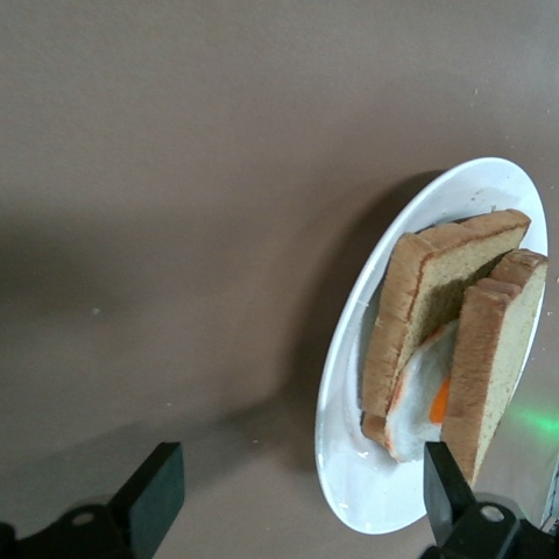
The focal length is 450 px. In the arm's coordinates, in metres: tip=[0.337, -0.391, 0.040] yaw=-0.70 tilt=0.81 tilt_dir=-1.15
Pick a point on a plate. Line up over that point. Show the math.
Plate: at (373, 492)
Where the gripper would land: (234, 399)
Error right in the image ≈ 0.063 m
Error up in the image ≈ -0.084 m
Image right, in the arm's axes = (cos(yaw), sin(yaw)) = (cos(-0.70), sin(-0.70)) = (0.765, -0.644)
Image up, in the arm's axes = (-sin(yaw), cos(yaw)) = (0.644, 0.765)
Move = error right * image right + error up * image up = 0.063 * (0.765, -0.644) + (-0.084) * (0.644, 0.765) = (-0.006, -0.105) m
Target = tip + move = (0.337, -0.391) + (-0.006, -0.105) = (0.331, -0.496) m
Distance to move = sqrt((-0.006)^2 + (-0.105)^2) = 0.105 m
Lined up before moving (within 0.02 m)? 0.105 >= 0.02, so no
